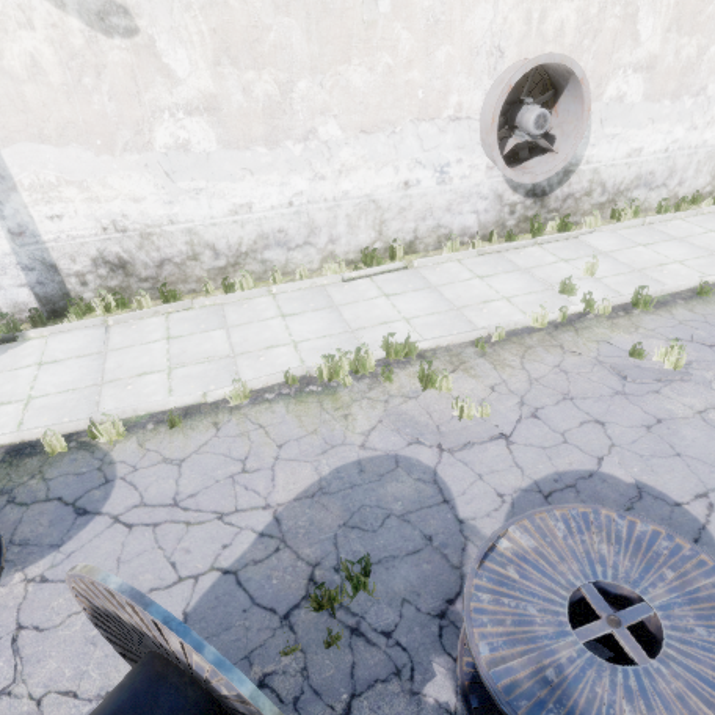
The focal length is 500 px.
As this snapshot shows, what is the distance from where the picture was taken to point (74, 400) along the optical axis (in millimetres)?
7517

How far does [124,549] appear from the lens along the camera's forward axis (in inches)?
203

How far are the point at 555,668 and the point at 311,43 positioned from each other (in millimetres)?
9521

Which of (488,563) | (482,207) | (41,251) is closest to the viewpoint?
(488,563)

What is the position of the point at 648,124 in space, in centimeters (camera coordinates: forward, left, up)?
(1160, -658, 517)

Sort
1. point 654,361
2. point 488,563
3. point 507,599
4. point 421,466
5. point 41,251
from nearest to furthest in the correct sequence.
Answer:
point 507,599, point 488,563, point 421,466, point 654,361, point 41,251

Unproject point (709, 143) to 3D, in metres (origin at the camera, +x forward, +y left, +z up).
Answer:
(12.35, -8.54, 5.11)

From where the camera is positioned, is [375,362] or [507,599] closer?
[507,599]

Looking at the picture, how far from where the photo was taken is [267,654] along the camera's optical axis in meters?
4.11

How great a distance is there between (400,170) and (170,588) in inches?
340

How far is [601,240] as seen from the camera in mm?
11339

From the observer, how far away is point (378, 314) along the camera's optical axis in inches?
361

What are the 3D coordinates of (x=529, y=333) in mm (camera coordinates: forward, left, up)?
(8271, -2858, 364)

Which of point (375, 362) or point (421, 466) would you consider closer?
point (421, 466)

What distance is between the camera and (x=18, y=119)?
327 inches

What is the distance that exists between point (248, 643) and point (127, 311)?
7.43m

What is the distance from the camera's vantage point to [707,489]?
17.2 ft

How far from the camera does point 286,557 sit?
16.2 feet

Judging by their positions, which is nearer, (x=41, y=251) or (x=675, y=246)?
(x=41, y=251)

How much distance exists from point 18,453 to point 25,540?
1626mm

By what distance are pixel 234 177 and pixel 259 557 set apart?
279 inches

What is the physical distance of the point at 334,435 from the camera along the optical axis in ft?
21.2

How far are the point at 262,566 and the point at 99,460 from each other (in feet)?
9.39
